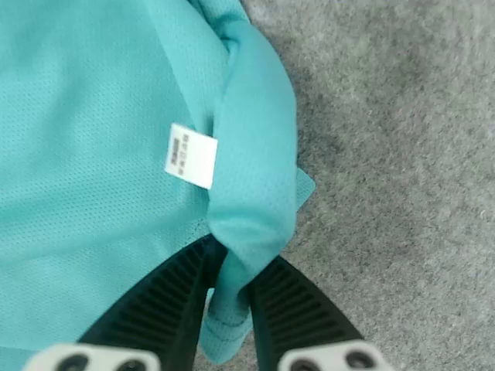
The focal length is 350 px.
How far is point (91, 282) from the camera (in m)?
0.141
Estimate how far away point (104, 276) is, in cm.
14.1
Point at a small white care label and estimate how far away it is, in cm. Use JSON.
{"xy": [184, 154], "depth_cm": 12.8}
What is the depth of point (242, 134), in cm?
11.5
